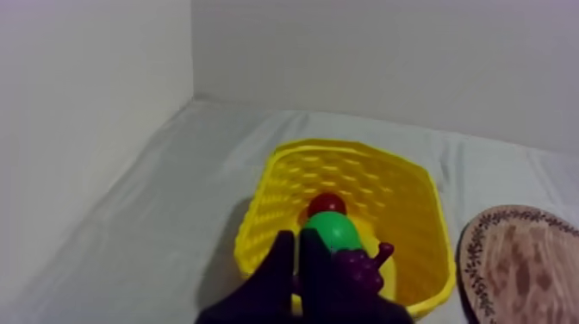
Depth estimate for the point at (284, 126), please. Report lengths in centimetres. 69.2
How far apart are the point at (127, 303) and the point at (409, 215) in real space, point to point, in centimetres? 35.2
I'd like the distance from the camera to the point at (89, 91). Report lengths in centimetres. 42.5
